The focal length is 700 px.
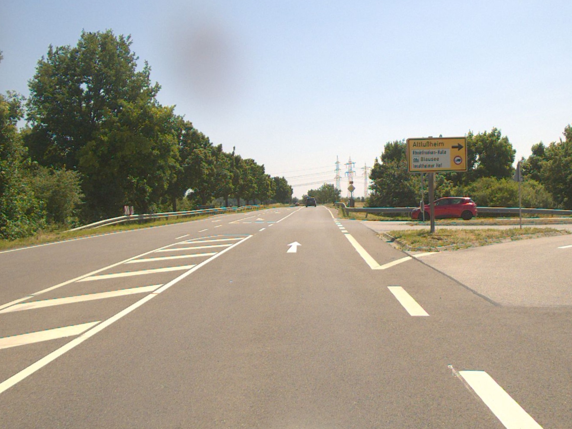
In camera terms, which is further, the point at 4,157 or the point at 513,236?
the point at 4,157

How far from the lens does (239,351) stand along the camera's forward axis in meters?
7.10

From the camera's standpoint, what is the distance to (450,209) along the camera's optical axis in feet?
137

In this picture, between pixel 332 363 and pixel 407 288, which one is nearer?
pixel 332 363

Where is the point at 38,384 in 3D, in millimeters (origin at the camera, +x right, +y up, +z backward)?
(-2045, -1340, -5951)

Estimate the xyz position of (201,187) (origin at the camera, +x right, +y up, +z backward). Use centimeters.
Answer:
(-880, 276, -7414)

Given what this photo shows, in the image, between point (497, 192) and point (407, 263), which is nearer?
point (407, 263)

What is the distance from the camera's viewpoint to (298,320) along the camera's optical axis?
8916 millimetres

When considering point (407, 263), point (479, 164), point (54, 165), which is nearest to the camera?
point (407, 263)

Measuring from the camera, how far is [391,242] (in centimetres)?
2394

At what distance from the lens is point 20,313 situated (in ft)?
31.3

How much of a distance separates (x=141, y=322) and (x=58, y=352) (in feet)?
5.82

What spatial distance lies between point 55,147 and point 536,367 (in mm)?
48406

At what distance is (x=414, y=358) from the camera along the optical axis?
6.92 meters

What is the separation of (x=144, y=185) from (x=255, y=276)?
39228 millimetres

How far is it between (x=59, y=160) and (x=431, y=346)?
42814mm

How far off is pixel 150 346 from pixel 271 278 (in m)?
5.93

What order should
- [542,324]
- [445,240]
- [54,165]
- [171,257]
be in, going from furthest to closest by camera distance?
[54,165], [445,240], [171,257], [542,324]

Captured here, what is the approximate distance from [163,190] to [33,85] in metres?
17.7

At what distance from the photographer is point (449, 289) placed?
459 inches

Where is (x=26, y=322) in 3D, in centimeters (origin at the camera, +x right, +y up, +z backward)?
(-319, -126, -883)

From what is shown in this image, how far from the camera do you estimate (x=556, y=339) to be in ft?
25.0

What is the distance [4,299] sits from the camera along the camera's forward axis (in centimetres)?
1089
